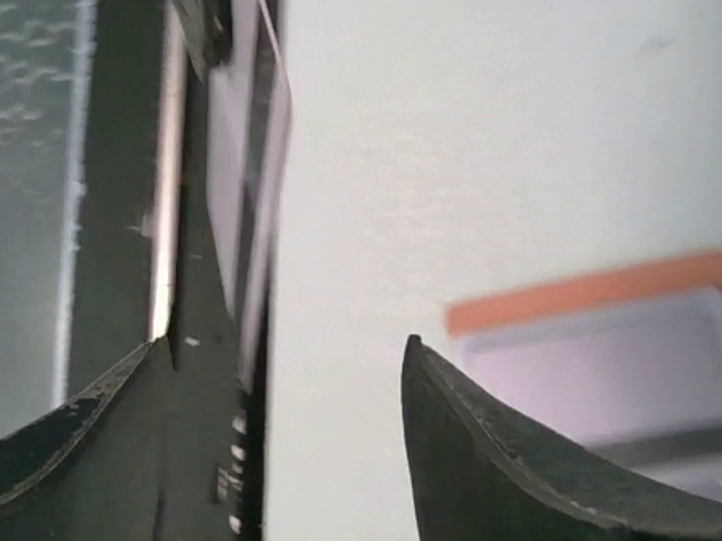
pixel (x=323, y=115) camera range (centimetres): 33.7
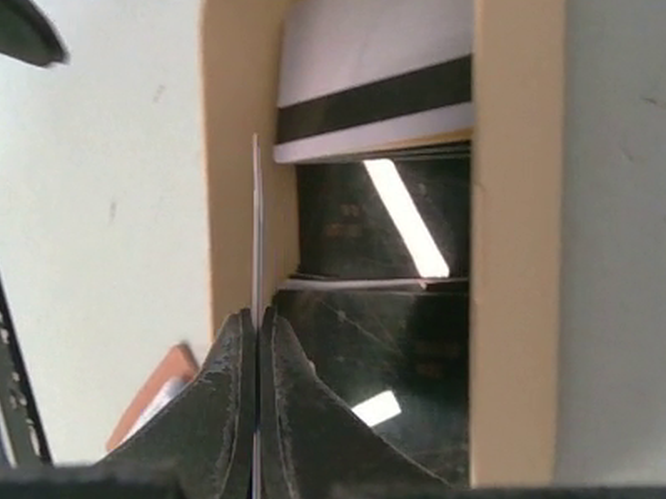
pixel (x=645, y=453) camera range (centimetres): 18.0
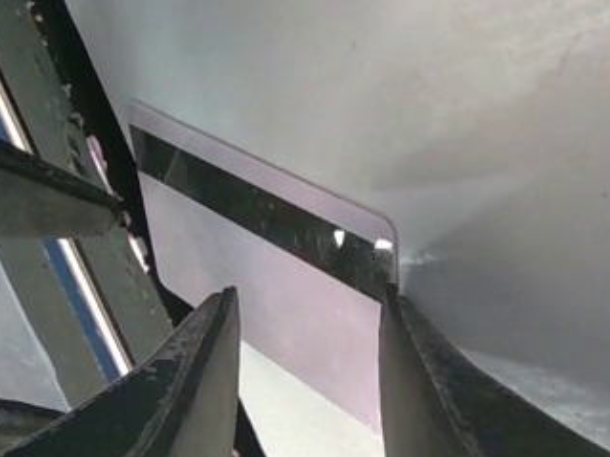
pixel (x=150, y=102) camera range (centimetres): 18.8
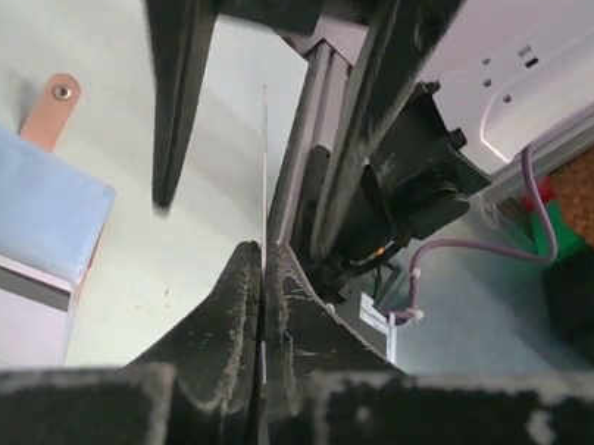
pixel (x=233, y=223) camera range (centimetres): 46.3
